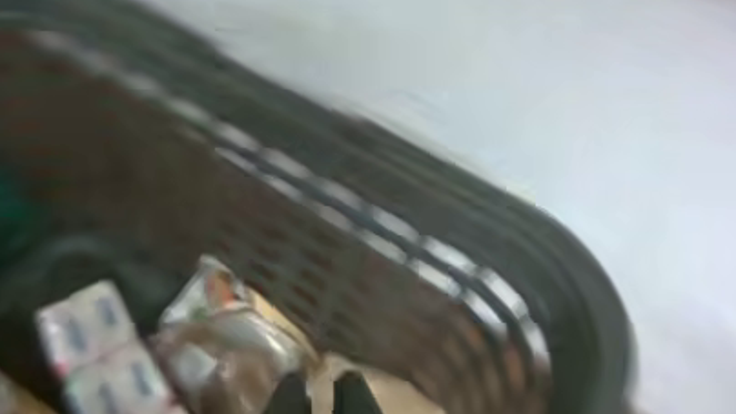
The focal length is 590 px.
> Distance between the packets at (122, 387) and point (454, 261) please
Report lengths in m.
0.232
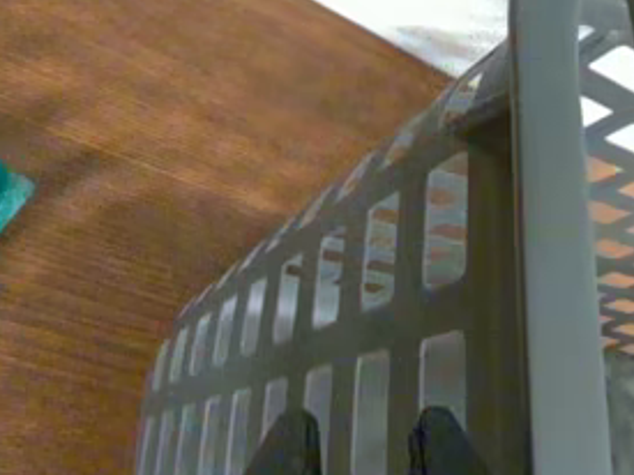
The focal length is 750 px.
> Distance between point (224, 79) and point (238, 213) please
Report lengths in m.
0.076
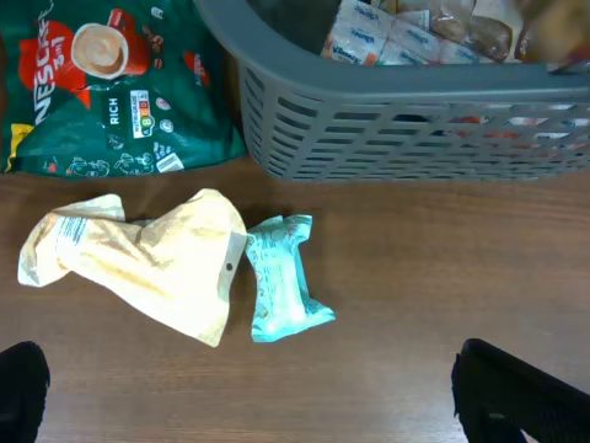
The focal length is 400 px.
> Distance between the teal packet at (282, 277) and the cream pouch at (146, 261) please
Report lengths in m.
0.130
